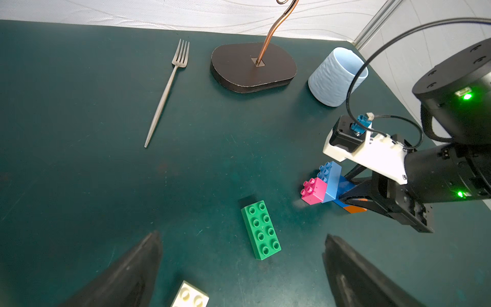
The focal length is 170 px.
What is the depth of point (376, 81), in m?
0.544
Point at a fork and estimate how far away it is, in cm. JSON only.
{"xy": [179, 61], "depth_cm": 33.5}
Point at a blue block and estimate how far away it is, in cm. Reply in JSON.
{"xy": [330, 171], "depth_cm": 28.8}
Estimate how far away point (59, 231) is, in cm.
18.3
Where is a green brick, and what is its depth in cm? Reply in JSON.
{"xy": [261, 231], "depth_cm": 22.8}
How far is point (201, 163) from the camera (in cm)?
26.3
